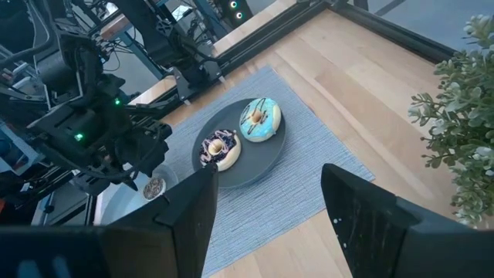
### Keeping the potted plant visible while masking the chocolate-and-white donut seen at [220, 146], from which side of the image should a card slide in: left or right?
Left

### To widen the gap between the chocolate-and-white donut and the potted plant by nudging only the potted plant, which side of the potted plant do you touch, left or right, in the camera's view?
Left

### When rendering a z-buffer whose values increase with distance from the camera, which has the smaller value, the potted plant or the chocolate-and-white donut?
The potted plant

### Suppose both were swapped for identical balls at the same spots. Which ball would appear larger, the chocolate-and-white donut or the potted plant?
The potted plant

